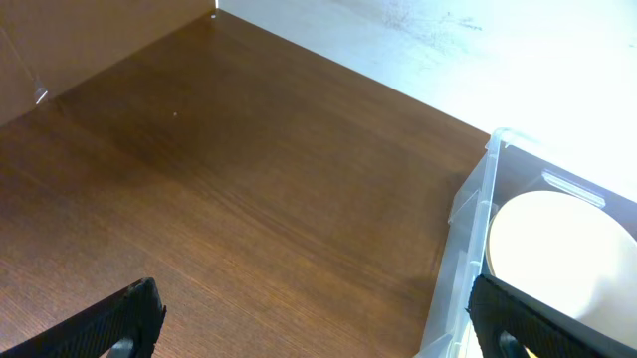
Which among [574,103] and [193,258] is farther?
[574,103]

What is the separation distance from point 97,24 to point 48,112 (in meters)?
0.162

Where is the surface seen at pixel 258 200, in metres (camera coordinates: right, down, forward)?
(-0.087, 0.029, 0.461)

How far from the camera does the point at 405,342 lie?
1.260 ft

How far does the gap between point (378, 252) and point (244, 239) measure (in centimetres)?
18.3

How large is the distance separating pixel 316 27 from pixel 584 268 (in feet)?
2.020

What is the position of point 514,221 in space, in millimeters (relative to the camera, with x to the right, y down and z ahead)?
(271, 57, 447)

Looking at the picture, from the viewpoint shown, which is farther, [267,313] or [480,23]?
[480,23]

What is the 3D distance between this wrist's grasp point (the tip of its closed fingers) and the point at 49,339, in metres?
0.061

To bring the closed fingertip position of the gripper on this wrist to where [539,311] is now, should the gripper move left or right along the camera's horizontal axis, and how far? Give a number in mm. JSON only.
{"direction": "right", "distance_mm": 49}

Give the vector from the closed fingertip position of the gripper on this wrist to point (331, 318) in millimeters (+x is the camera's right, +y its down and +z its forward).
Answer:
(16, 132, 289)

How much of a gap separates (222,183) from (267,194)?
67 mm

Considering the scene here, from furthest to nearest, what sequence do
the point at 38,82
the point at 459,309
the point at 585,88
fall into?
the point at 585,88 > the point at 38,82 > the point at 459,309

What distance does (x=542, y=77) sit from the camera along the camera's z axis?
541 millimetres

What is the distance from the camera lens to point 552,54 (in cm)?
51.3

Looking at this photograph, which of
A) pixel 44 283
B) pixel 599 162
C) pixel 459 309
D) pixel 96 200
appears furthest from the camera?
pixel 599 162

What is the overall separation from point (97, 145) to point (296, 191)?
29.7cm

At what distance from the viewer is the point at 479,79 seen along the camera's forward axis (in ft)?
1.930

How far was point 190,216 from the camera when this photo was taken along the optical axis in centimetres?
42.8

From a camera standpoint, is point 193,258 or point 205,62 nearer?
point 193,258

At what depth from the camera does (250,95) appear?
0.587 m

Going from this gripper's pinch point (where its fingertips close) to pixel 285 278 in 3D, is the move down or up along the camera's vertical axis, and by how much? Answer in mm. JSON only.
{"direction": "down", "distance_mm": 89}

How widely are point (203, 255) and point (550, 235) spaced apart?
47.7 centimetres

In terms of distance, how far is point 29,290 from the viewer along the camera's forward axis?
34.4cm

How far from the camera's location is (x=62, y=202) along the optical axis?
40.7 centimetres

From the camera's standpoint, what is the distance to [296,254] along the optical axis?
0.424 m

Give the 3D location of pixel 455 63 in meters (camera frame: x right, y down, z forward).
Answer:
(0.249, -0.215, 0.588)
